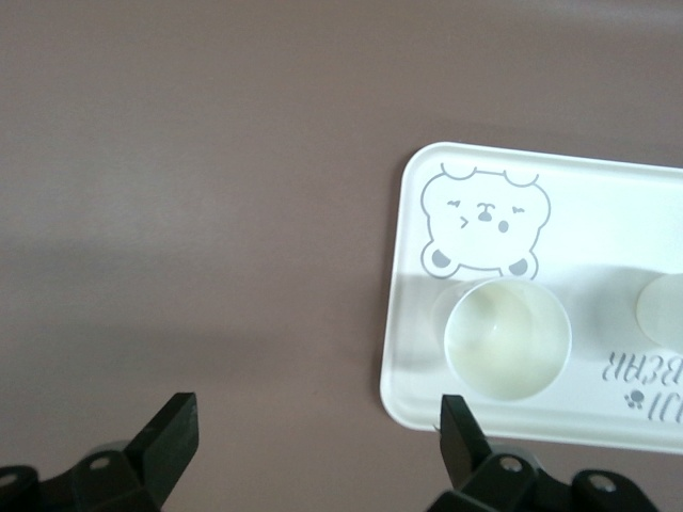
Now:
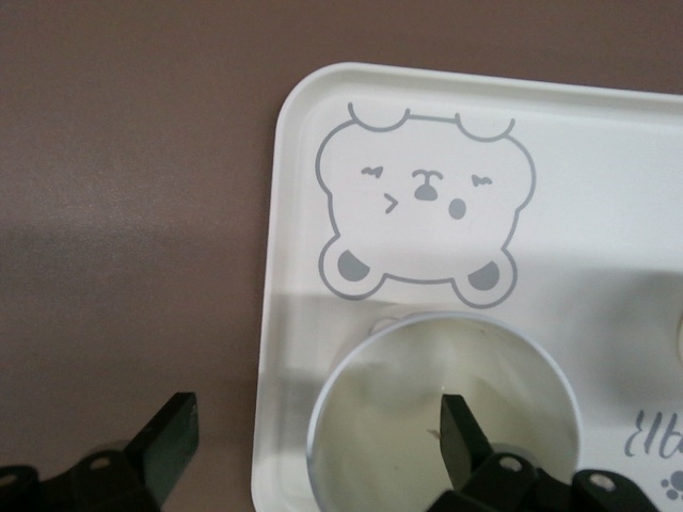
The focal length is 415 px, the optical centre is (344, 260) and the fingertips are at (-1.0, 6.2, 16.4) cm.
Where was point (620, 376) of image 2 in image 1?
[599, 329]
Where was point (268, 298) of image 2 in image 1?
[394, 276]
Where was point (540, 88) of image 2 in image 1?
[554, 157]
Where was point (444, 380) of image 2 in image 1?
[495, 326]
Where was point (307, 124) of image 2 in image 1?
[417, 175]
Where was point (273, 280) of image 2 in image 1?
[396, 265]
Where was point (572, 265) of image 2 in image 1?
[571, 261]
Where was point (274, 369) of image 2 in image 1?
[394, 319]
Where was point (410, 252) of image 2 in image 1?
[474, 251]
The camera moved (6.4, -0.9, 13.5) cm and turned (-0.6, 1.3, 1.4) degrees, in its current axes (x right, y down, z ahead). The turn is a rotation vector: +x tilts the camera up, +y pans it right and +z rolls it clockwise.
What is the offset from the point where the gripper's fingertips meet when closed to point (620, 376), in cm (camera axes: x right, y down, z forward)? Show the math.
In image 1: (599, 329)
Lens distortion: small
With the camera's turn undone = (599, 329) rotated by (0.6, -1.3, -1.4) degrees = (587, 318)
Disparity in y = 318 - 376 = -58 px
Pixels from centre = 318 - 260 = 58 px
Depth = (focal length * move down - pixels from centre * move ahead) / disparity = (415 * (-0.9) - 58 * 13.5) / (-58) = (-373.5 - 783) / (-58) = -1156.5 / (-58) = 19.9 cm
Right of the camera ~ 13.4 cm
Down from the camera ~ 5.6 cm
Offset = (right, down, depth) - fingertips = (13.4, 5.6, 19.9) - (-1.0, 6.2, 16.4) = (14.4, -0.6, 3.5) cm
Between the fingers? no
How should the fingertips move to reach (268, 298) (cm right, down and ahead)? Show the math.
In image 1: (394, 276)
Lens distortion: small
With the camera's turn undone = (394, 276) rotated by (0.6, -1.3, -1.4) degrees = (385, 271)
Disparity in x = 385 - 268 = 117 px
Pixels from centre = 385 - 344 = 41 px
Depth = (focal length * move right - pixels from centre * move ahead) / disparity = (415 * 6.4 - 41 * 13.5) / 117 = (2656 - 553.5) / 117 = 2102.5 / 117 = 18.0 cm
Right of the camera = (x - centre x) * depth / focal length = (268 - 344) * 18.0 / 415 = -3.3 cm
Down from the camera = (y - centre y) * depth / focal length = (298 - 260) * 18.0 / 415 = 1.6 cm
Offset = (right, down, depth) - fingertips = (-3.3, 1.6, 18.0) - (-1.0, 6.2, 16.4) = (-2.3, -4.6, 1.6) cm
Between the fingers? no
